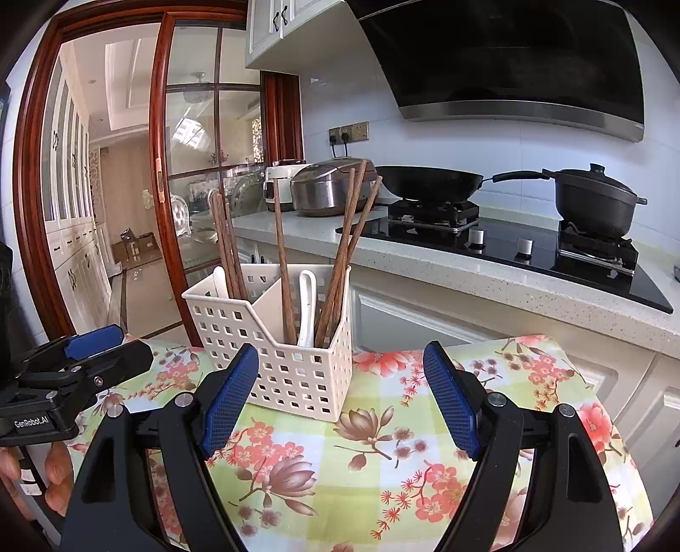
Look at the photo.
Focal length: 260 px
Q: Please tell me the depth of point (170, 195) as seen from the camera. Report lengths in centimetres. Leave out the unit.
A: 103.6
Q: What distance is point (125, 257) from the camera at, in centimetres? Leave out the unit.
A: 386.5
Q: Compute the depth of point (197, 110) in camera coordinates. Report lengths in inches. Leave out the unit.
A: 39.4
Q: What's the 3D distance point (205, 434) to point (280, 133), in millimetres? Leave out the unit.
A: 1610
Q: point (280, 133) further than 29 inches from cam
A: yep
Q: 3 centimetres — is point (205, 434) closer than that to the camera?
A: nope
